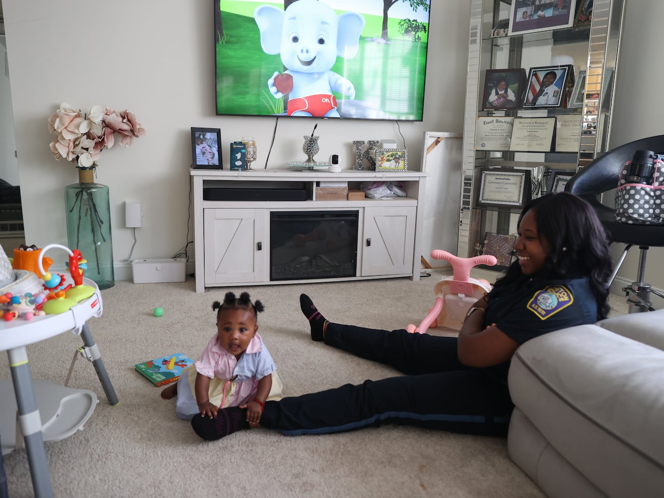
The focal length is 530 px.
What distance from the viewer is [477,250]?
3695 mm

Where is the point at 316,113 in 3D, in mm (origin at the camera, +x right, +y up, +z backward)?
(-104, 904, -3523)

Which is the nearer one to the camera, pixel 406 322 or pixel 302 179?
pixel 406 322

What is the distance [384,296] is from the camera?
125 inches

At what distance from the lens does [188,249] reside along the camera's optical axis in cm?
353

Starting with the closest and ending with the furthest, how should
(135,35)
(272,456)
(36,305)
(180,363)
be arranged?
(36,305)
(272,456)
(180,363)
(135,35)

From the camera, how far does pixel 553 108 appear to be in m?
3.38

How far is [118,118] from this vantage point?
310 centimetres

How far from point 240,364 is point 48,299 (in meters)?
0.59

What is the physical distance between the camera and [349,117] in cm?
360

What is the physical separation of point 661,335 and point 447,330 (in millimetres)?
1270

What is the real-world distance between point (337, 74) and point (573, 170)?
1.63 meters

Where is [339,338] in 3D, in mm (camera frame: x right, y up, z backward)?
(31, -381, -2254)

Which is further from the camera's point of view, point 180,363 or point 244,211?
point 244,211

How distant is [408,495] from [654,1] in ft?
10.2

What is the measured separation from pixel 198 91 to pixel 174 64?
210mm

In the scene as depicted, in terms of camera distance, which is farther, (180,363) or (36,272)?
(180,363)

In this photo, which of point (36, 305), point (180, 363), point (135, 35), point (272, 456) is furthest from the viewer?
point (135, 35)

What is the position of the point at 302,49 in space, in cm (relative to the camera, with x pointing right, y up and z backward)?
(-19, 129, -341)

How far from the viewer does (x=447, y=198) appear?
3.82 m

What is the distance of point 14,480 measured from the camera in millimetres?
1409

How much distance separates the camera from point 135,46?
10.6 feet

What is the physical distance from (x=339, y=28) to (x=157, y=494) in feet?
9.74
